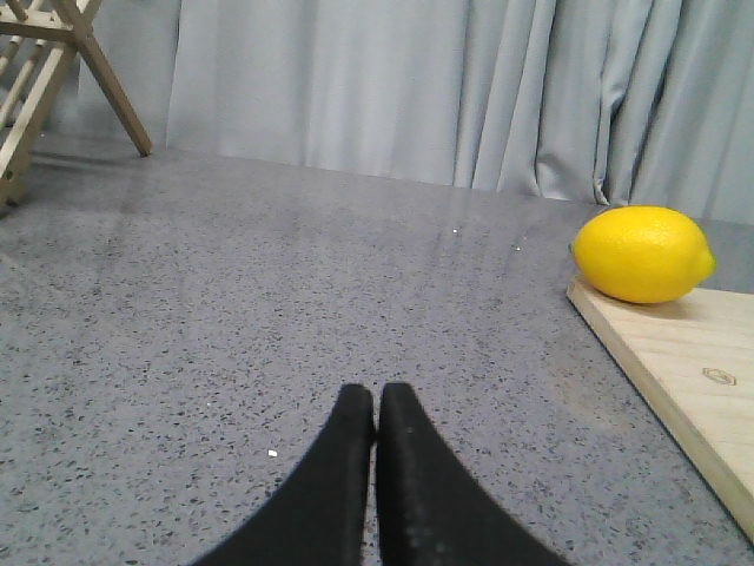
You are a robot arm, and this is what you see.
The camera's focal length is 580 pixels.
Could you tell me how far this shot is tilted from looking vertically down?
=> 67°
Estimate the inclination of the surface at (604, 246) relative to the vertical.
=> 14°
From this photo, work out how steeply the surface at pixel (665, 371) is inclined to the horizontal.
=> 0°
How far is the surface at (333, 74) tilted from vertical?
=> 3°
